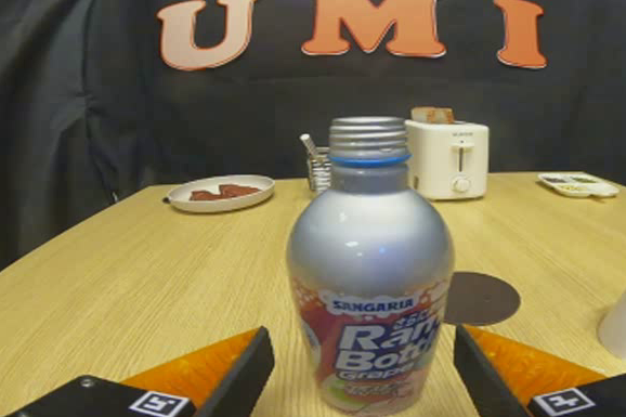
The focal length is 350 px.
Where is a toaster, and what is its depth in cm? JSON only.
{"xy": [447, 157], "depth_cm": 51.9}
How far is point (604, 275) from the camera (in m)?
0.256
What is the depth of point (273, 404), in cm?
15.8
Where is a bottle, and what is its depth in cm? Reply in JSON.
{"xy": [369, 274], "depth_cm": 11.0}
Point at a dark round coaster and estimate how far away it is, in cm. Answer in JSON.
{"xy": [483, 298], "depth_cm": 24.3}
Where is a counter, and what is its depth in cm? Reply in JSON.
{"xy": [139, 285], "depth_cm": 28.4}
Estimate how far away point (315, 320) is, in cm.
12.5
